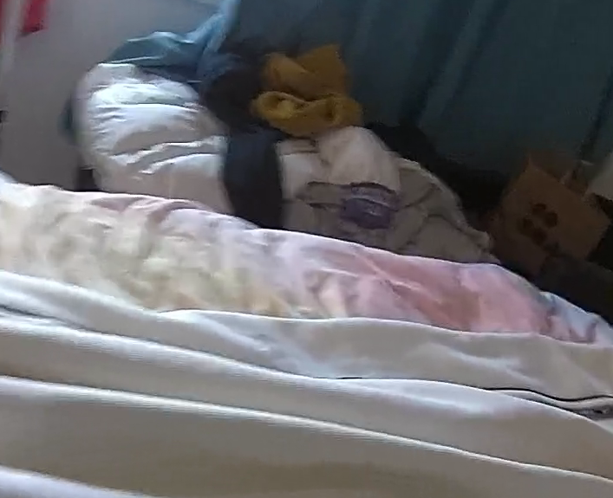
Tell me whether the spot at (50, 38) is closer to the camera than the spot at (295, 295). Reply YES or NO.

NO

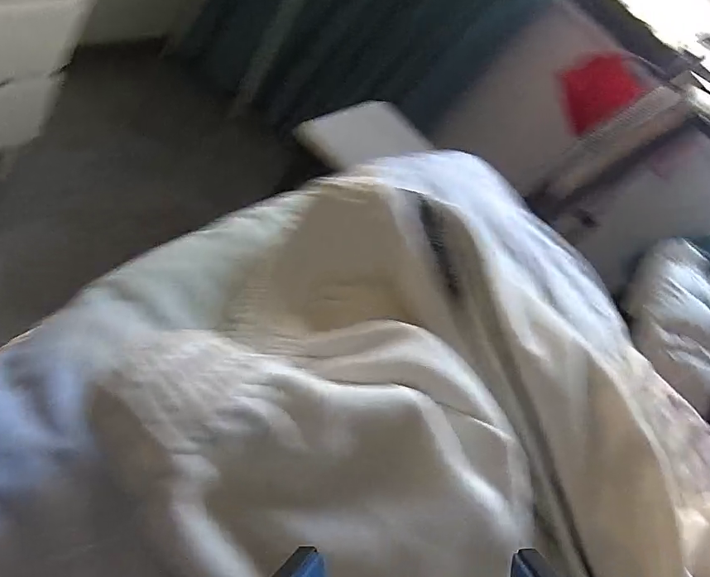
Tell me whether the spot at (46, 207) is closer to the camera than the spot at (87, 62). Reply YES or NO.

YES

